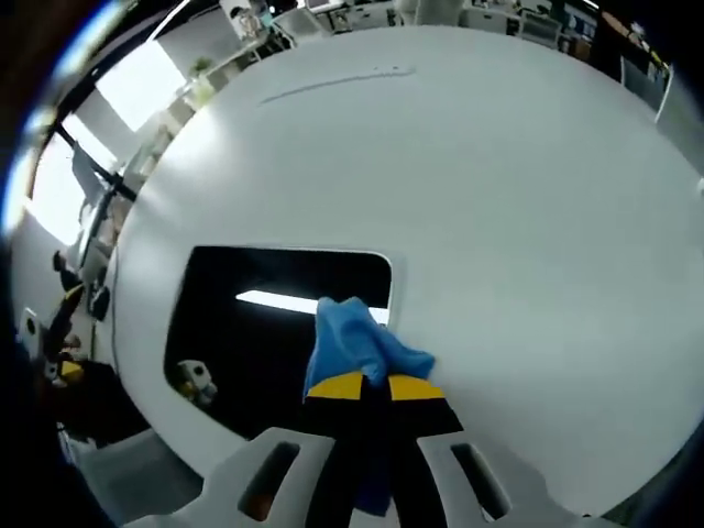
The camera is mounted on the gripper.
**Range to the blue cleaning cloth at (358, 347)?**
112 millimeters

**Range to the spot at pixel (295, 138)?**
248 millimeters

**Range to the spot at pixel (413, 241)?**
162 millimeters

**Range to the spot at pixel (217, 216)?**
229 millimeters

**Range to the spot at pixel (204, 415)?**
146 millimeters

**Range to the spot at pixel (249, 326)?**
162 millimeters

